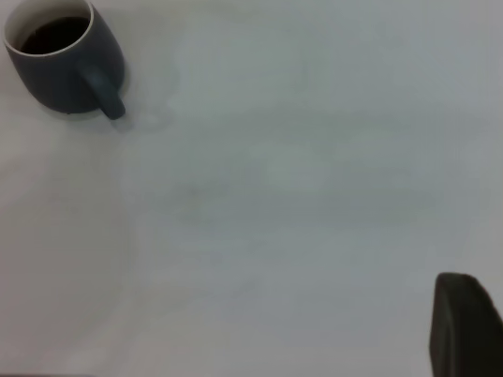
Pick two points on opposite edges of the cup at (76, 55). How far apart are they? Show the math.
True span ≈ 9.1 cm
Edges: (23, 82), (113, 38)
Span in pixels = √((113 - 23)² + (82 - 38)²) = 100 px
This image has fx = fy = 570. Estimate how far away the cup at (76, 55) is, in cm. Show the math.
Distance = focal length × true span / span in pixels = 570 × 9.1 / 100 = 51.9 cm
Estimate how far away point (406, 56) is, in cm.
59.2
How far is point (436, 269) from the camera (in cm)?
48.2
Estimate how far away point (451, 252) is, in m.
0.489
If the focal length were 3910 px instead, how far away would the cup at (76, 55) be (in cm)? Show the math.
Distance = focal length × true span / span in pixels = 3910 × 9.1 / 100 = 355.8 cm
